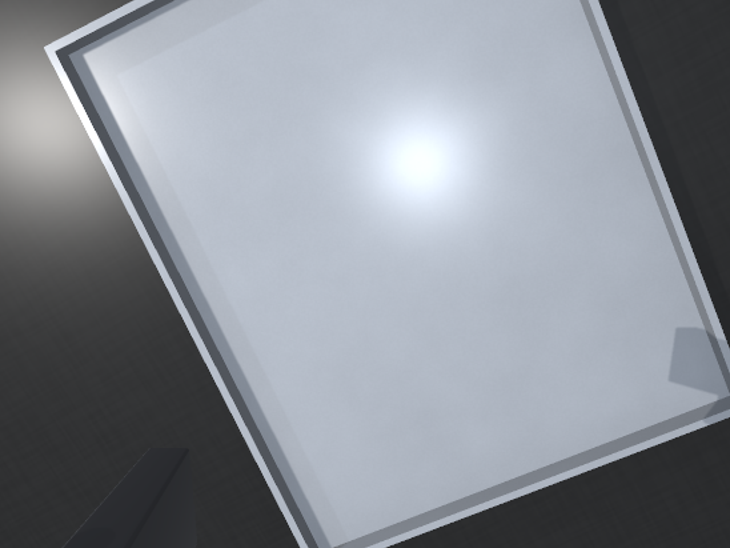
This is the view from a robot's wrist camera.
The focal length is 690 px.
> How far is the tray at (405, 231) from where the picture was taken?
About 23.6 cm from the camera.
> What's the depth to the spot at (301, 374)?
About 24.9 cm.
> How far away does the spot at (682, 536) sit from the point where this was shot?
That's 25.1 cm.
> What's the spatial distance between the tray at (405, 231) and the spot at (301, 374)?
6.4 cm
> Estimate depth: the spot at (498, 75).
The spot at (498, 75) sits about 22.5 cm away.
